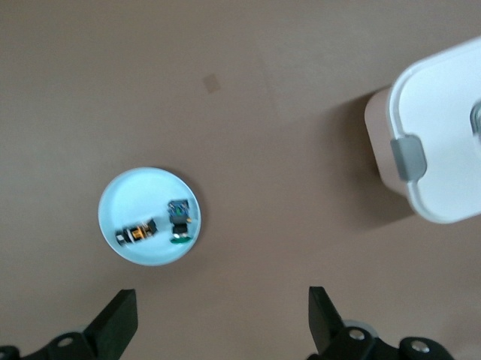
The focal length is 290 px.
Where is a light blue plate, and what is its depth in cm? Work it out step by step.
Position in the image: (137, 196)
Edge pixels: (113, 180), (185, 253)
Span in pixels = sqrt((185 - 113)**2 + (253 - 180)**2) = 103 px
True span ~ 18.8 cm
Depth = focal length * true span / span in pixels = 290 * 18.8 / 103 = 52.9 cm
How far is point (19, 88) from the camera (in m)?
0.504
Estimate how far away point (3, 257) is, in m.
0.550
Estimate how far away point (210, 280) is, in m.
0.577
